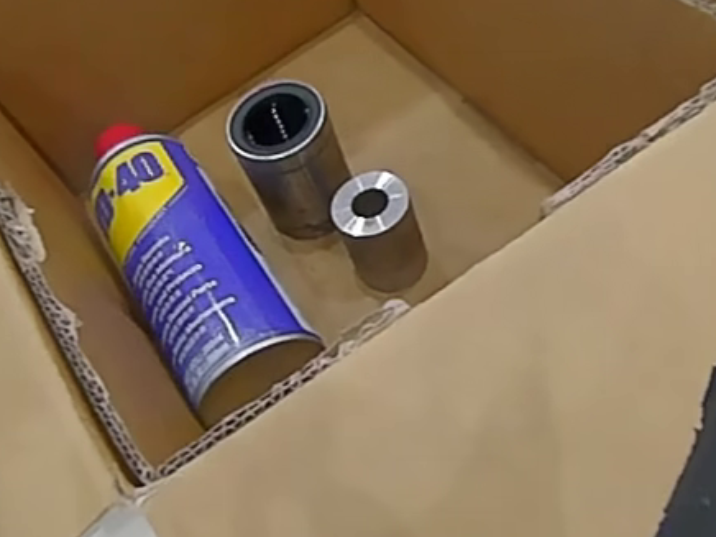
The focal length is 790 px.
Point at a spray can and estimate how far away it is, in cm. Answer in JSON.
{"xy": [224, 325], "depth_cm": 33.9}
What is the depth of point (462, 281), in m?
0.218
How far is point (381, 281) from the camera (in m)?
0.393
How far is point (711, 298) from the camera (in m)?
0.205
